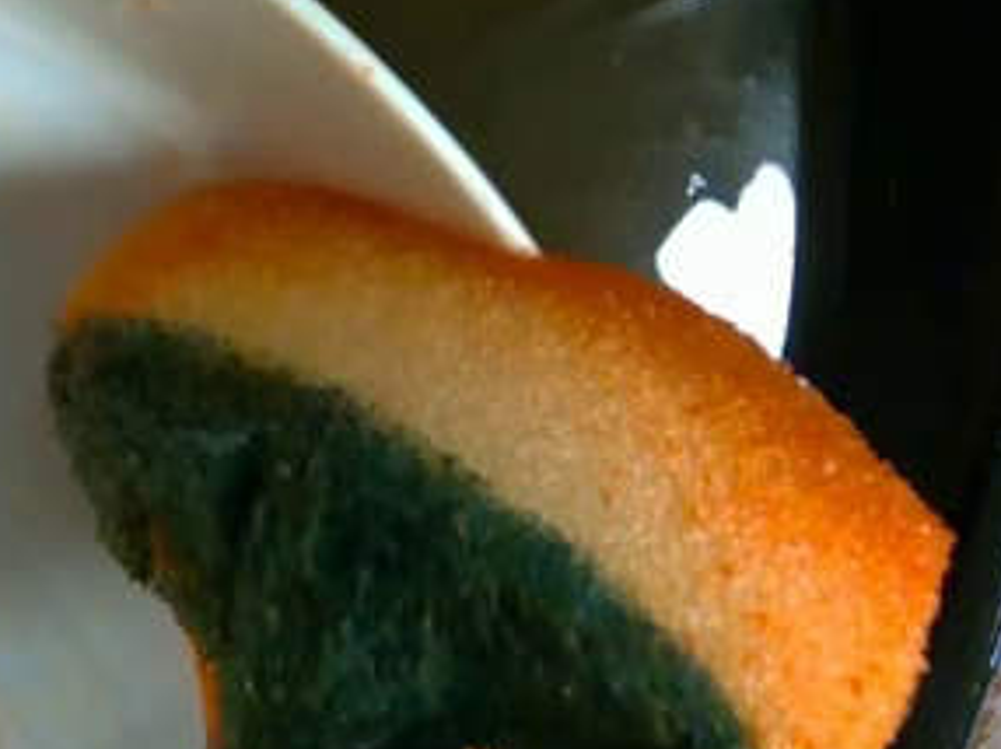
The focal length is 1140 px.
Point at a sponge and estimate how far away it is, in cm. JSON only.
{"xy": [505, 523], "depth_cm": 5.9}
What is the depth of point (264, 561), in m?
0.062
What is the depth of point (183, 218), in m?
0.072
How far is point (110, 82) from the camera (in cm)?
7.2
